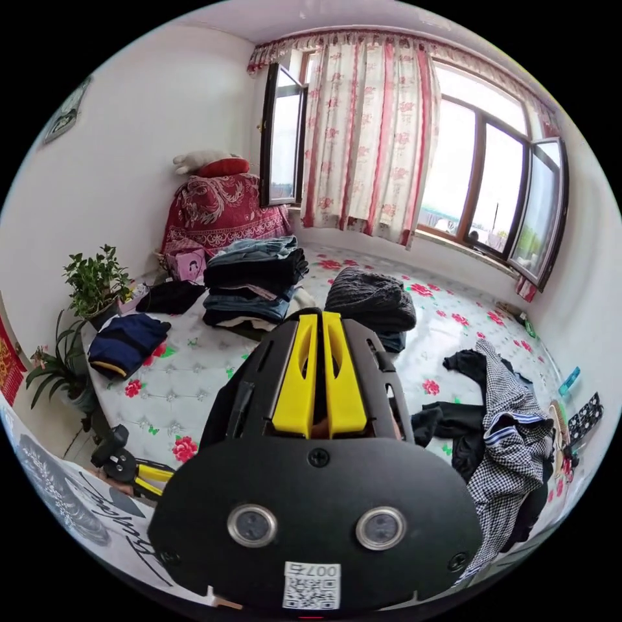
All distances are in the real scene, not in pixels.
Going straight from the spot at column 306, row 220 to the spot at column 341, row 184 covers 1.5 ft.
Seen from the camera, the spot at column 341, row 184 lies at a depth of 4.4 ft.
The spot at column 367, row 251 is at a depth of 5.4 ft.
In camera coordinates, the spot at column 339, row 175 has a depth of 4.2 ft.
